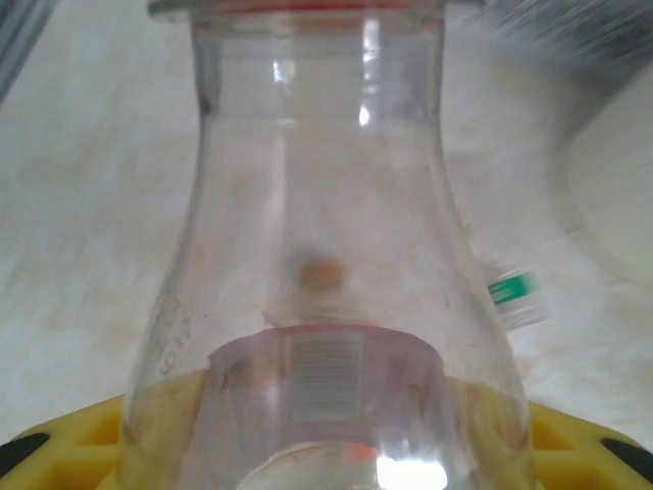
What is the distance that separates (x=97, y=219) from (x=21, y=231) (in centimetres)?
5.7

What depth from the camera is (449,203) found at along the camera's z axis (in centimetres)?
44.6

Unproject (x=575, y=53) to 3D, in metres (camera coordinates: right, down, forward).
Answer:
(0.359, -0.272, 0.555)

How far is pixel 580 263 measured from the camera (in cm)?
44.5

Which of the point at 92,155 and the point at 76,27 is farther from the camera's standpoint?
the point at 76,27

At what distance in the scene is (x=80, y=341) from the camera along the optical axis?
1.000 ft

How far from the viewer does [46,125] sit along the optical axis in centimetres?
37.0

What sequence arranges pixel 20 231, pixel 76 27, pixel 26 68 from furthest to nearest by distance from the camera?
1. pixel 76 27
2. pixel 26 68
3. pixel 20 231

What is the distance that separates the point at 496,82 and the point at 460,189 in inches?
7.81

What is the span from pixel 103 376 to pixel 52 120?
0.802 ft

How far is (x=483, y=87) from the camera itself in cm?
52.6

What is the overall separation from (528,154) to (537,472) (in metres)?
0.514

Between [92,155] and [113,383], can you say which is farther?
[92,155]

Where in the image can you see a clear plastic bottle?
[321, 204]

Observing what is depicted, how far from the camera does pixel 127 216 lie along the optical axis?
1.156 ft

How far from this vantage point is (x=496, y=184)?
1.522ft

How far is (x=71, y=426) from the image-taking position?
67 millimetres

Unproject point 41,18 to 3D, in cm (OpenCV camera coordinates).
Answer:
(-30.1, -24.8, 43.0)
